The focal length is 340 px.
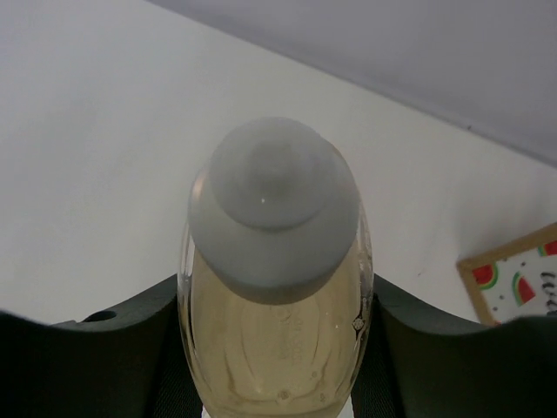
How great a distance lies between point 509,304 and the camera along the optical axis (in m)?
0.288

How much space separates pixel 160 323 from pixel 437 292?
34.7 centimetres

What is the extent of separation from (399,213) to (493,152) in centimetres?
17.1

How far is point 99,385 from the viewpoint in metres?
0.055

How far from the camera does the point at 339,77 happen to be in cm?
47.3

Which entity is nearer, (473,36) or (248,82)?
(473,36)

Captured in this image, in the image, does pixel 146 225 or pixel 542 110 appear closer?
pixel 146 225

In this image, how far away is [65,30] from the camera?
473 millimetres

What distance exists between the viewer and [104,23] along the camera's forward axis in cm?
48.6

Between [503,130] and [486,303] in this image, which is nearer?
[486,303]

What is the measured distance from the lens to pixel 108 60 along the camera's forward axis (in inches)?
17.92

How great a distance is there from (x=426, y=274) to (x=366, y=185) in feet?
0.394

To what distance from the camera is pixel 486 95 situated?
1.361ft

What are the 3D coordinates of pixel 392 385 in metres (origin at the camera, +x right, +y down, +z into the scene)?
(0.024, 0.037, 0.072)

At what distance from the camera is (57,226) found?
353 mm

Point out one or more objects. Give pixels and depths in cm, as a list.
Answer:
- bag (513, 279): 28.3 cm
- squat amber flask (274, 340): 6.6 cm

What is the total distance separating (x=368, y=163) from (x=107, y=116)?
327mm

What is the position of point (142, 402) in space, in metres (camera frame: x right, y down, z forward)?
(-0.028, 0.039, 0.068)
